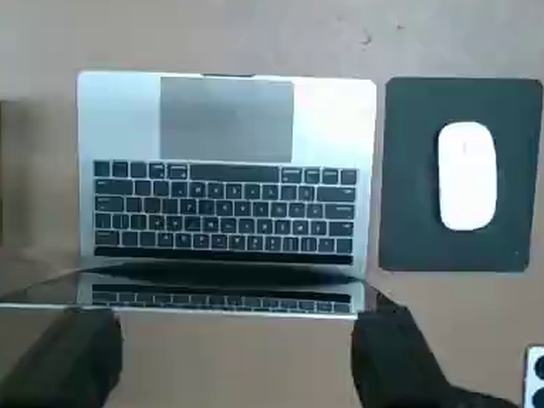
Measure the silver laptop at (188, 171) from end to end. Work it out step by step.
True size: about 30.4 cm
Edges: (80, 167), (371, 179)
Size in the image = sqrt((371 - 80)^2 + (179 - 167)^2) = 291 px
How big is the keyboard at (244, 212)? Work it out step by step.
True size: about 27.3 cm
Edges: (95, 207), (354, 216)
Size in the image = sqrt((354 - 95)^2 + (216 - 207)^2) = 259 px
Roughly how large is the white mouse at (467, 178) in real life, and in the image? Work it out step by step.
True size: about 11.4 cm
Edges: (467, 121), (467, 231)
Size in the image = 231 - 121 = 110 px
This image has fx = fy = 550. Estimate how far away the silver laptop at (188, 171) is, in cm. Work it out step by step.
Distance = focal length * true size / size in the image = 550 * 30.4 / 291 = 57.5 cm
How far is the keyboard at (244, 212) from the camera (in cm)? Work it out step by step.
Distance = focal length * true size / size in the image = 550 * 27.3 / 259 = 58.0 cm
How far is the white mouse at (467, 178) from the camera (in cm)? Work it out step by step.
Distance = focal length * true size / size in the image = 550 * 11.4 / 110 = 57.0 cm
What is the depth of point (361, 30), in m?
0.558
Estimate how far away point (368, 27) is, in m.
0.557
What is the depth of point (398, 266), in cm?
59.4
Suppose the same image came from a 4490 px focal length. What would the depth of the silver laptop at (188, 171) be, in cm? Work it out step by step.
Distance = focal length * true size / size in the image = 4490 * 30.4 / 291 = 469.1 cm
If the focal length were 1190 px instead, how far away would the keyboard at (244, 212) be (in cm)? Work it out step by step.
Distance = focal length * true size / size in the image = 1190 * 27.3 / 259 = 125.4 cm
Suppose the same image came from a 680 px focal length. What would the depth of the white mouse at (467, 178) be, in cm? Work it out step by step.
Distance = focal length * true size / size in the image = 680 * 11.4 / 110 = 70.5 cm
